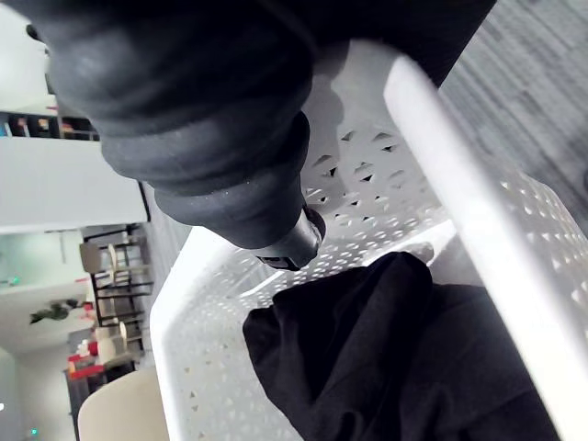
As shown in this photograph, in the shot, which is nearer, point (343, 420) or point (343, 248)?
point (343, 420)

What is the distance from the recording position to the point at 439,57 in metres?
0.08

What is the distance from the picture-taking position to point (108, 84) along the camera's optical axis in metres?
0.04

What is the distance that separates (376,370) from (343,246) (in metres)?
0.07

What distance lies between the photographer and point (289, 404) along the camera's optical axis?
172 mm

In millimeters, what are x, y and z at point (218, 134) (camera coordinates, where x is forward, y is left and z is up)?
(49, 12, 17)

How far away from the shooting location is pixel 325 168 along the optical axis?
0.10m

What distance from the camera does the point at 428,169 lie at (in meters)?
0.07

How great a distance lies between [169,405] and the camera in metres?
0.20

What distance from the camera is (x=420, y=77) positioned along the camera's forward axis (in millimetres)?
72

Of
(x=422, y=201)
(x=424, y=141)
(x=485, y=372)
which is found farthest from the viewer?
(x=422, y=201)

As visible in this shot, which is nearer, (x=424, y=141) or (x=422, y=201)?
(x=424, y=141)

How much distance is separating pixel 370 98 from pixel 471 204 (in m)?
0.04

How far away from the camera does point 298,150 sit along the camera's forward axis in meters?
0.07

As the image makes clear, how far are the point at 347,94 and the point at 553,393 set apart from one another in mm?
83

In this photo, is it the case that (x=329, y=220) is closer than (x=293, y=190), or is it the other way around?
(x=293, y=190)

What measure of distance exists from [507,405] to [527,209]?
7.9cm

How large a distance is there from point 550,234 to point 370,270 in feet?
0.30

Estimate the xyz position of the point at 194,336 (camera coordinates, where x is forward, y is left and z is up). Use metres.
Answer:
(0.223, 0.074, -0.085)

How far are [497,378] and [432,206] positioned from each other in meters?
0.09

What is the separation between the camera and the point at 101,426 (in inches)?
18.70

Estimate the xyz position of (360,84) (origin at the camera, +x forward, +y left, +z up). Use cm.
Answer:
(7.4, -2.0, 3.9)

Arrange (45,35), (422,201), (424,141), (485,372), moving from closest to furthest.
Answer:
1. (45,35)
2. (424,141)
3. (485,372)
4. (422,201)
